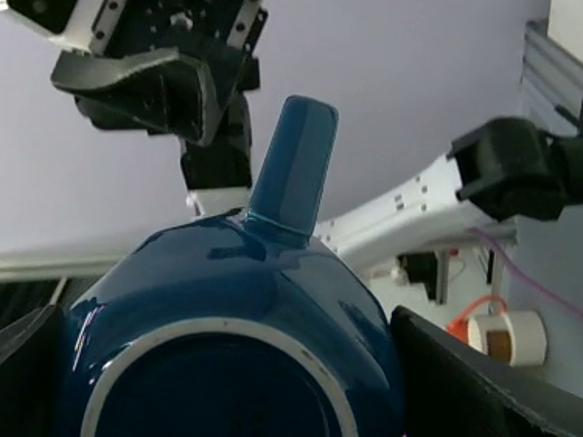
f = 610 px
Q: What's the range from the camera to point (x=467, y=420) (millimeters)?
A: Approx. 84 millimeters
Q: what is distance of point (x=125, y=14) to the camera
(Unit: millimeters)
A: Approx. 366 millimeters
Q: Quick one: depth of point (x=48, y=83) (millimeters)?
A: Approx. 834 millimeters
Q: Quick one: depth of point (x=274, y=81) (millimeters)?
A: Approx. 844 millimeters
Q: Give me the direct distance from point (x=448, y=293) to point (x=125, y=14). (Unit: millimeters)
A: Approx. 1536 millimeters
Q: What distance is point (x=448, y=293) from the camera at (millimeters)?
A: Approx. 1766 millimeters
